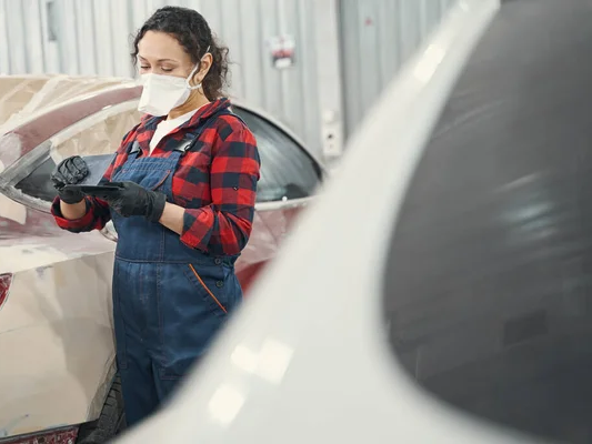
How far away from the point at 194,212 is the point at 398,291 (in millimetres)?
1274

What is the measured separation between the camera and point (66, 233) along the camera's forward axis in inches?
88.3

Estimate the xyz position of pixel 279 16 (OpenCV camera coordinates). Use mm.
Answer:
(-117, -1444, 5937)

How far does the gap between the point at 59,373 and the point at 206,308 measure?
0.38 m

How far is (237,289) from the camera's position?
7.20 feet

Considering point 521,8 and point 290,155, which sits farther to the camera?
point 290,155

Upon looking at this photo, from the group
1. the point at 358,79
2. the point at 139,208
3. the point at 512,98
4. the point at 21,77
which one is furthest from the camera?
the point at 358,79

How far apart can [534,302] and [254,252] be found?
197 centimetres

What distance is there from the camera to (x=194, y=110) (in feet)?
7.16

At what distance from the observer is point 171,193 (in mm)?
2045

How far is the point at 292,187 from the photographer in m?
3.30

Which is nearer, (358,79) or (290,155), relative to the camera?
(290,155)

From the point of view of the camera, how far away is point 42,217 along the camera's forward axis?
7.35 ft

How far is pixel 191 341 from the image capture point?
2098mm

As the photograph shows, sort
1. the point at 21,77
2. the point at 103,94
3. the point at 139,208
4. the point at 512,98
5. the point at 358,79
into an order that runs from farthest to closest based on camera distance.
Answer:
the point at 358,79 > the point at 21,77 > the point at 103,94 > the point at 139,208 > the point at 512,98

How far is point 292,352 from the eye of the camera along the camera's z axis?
2.27 feet

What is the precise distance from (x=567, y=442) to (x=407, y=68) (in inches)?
16.7

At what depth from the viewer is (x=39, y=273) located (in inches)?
79.2

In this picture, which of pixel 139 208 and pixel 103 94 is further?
pixel 103 94

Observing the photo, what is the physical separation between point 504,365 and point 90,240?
168cm

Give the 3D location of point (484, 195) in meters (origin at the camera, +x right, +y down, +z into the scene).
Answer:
(0.19, -0.03, 0.84)

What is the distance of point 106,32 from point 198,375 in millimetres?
6360

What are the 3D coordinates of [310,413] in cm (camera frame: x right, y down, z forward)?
(1, 15, 66)
